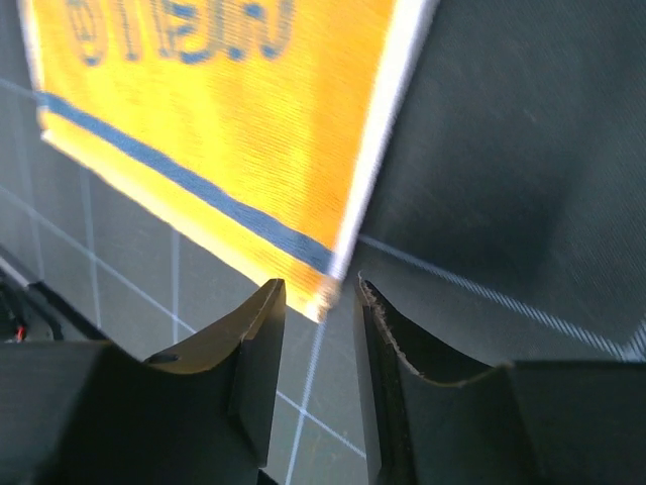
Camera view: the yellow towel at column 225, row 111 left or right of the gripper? left
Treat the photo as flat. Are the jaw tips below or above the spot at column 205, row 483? above
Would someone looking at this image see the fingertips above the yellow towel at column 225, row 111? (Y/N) N
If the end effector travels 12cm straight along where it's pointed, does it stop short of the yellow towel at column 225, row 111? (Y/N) N
